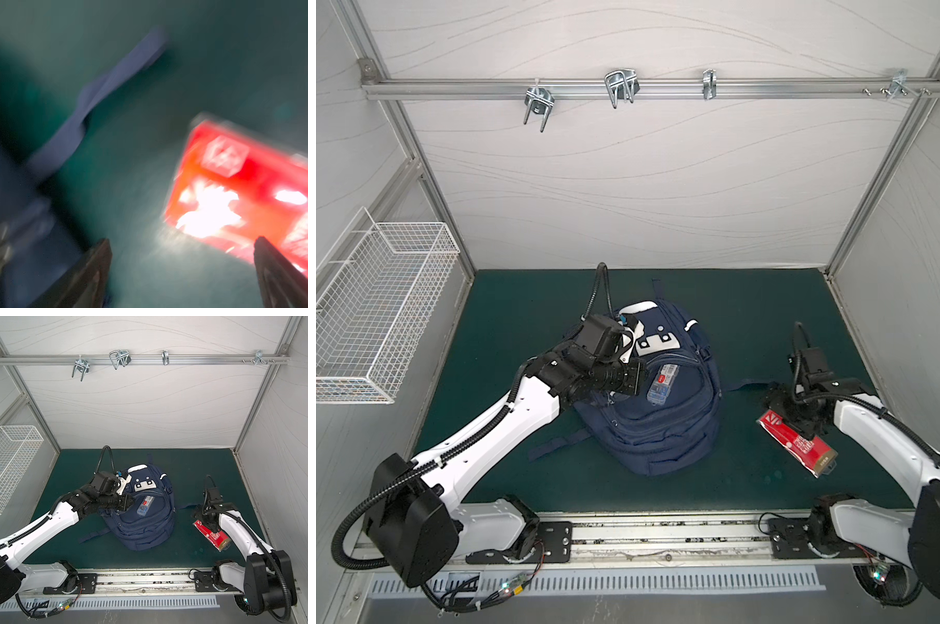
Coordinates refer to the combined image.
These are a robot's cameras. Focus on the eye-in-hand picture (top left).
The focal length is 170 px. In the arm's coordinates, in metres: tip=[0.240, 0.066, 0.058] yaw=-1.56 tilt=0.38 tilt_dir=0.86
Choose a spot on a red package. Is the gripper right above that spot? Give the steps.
Red package: at (274, 199)
Where the gripper would land: (193, 203)
Error right in the picture ≈ 0.057 m
Error up in the picture ≈ 0.011 m
Picture right, in the arm's axes = (cos(yaw), sin(yaw)) = (cos(-1.56), sin(-1.56)) = (0.011, -1.000)
Picture up, in the arm's axes = (-sin(yaw), cos(yaw)) = (1.000, 0.011)
Move = error right · picture right + error up · picture up = 0.057 · (0.011, -1.000) + 0.011 · (1.000, 0.011) = (0.012, -0.057) m
New position = tip + move = (0.240, 0.066) + (0.012, -0.057) = (0.252, 0.009) m
Length of the move = √(0.012² + (-0.057)²) = 0.058 m
Lined up (within 0.02 m)? 0.058 ≥ 0.02, so no
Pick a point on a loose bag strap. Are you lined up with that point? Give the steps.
Loose bag strap: at (100, 90)
Where the gripper would land: (193, 203)
Error right in the picture ≈ -0.076 m
Error up in the picture ≈ 0.084 m
Picture right, in the arm's axes = (cos(yaw), sin(yaw)) = (cos(-1.56), sin(-1.56)) = (0.011, -1.000)
Picture up, in the arm's axes = (-sin(yaw), cos(yaw)) = (1.000, 0.011)
Move = error right · picture right + error up · picture up = -0.076 · (0.011, -1.000) + 0.084 · (1.000, 0.011) = (0.083, 0.077) m
New position = tip + move = (0.240, 0.066) + (0.083, 0.077) = (0.323, 0.143) m
Length of the move = √(0.083² + 0.077²) = 0.113 m
Lined up (within 0.02 m)? 0.113 ≥ 0.02, so no
